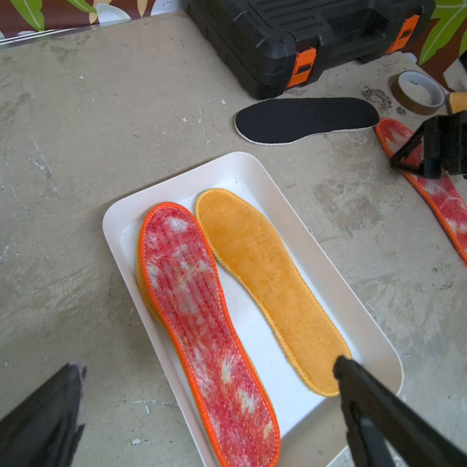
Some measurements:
Q1. Give the along-axis distance from the fingertip plane to the box at (245, 319). (Unit: millimetres) No need to be exact.
A1. ~138 mm.

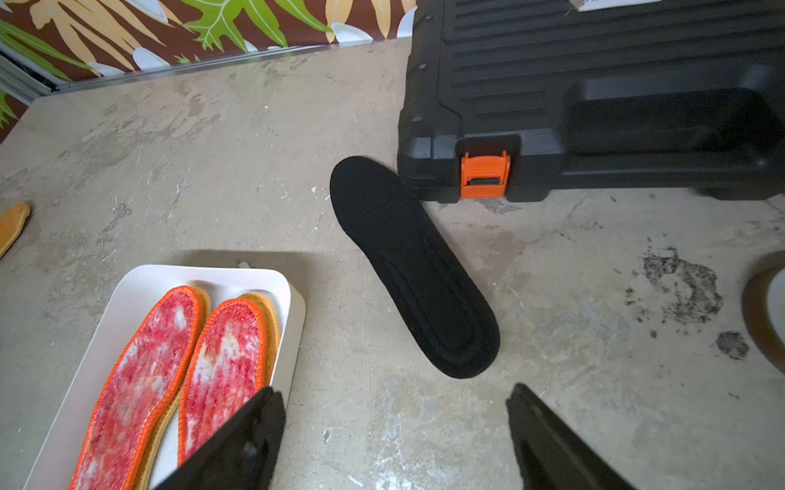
Q2. Give the along-axis distance from the fingertip plane to the white storage box at (272, 280). (Unit: millimetres) No need to be exact.
A2. ~148 mm.

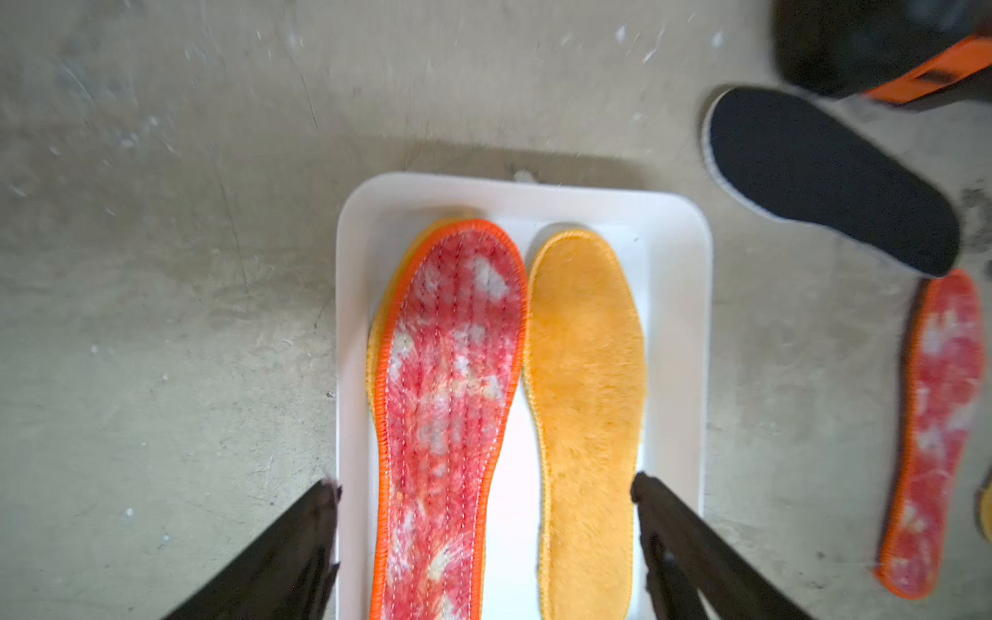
Q3. Give the along-axis distance from the fingertip plane to the orange-rimmed red-white insole at (450, 374). (Unit: millimetres) No need to be exact.
A3. ~81 mm.

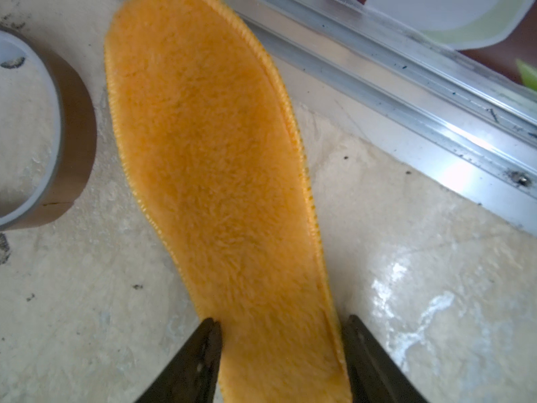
Q4. Give the along-axis distance from the fingertip plane to the stray insole at (209, 156). (Unit: millimetres) No need to be exact.
A4. ~31 mm.

